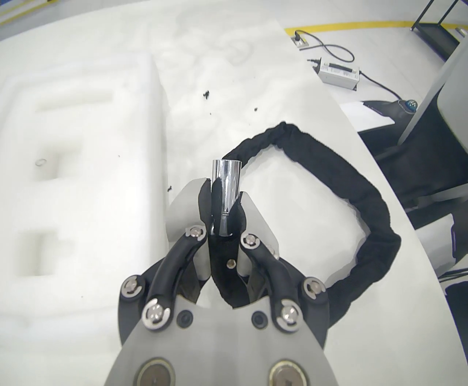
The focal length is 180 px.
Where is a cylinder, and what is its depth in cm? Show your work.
Position in the image: (226, 170)
Edge pixels: (222, 236), (227, 160)
Size in the image = sqrt((227 - 222)^2 + (236 - 160)^2) = 76 px
True size ≈ 5.0 cm
Distance = focal length * true size / size in the image = 180 * 5.0 / 76 = 11.8 cm
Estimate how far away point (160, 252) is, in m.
0.154
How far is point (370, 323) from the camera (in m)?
0.153
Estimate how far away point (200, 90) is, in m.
0.254
